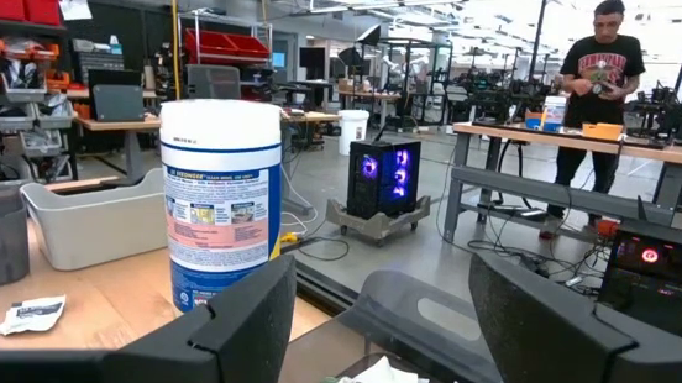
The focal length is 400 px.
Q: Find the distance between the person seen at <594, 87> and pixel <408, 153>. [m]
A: The vector from the person seen at <594, 87> to pixel <408, 153> has a length of 1.23 metres.
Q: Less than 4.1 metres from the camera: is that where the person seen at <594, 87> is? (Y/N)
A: Y.
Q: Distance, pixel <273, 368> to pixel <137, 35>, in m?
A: Going straight from pixel <273, 368> to pixel <137, 35> covers 4.88 metres.
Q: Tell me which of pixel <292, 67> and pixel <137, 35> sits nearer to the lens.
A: Of pixel <292, 67> and pixel <137, 35>, nearest the camera position is pixel <137, 35>.
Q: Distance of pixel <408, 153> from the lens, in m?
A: The distance from the camera to pixel <408, 153> is 2.96 metres.
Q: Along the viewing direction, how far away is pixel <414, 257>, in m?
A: Looking through the camera, pixel <414, 257> is about 2.63 metres away.
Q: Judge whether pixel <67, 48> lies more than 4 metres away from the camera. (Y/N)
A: N.
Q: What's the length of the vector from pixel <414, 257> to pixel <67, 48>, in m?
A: Straight-line distance, pixel <414, 257> to pixel <67, 48>: 2.59 metres.
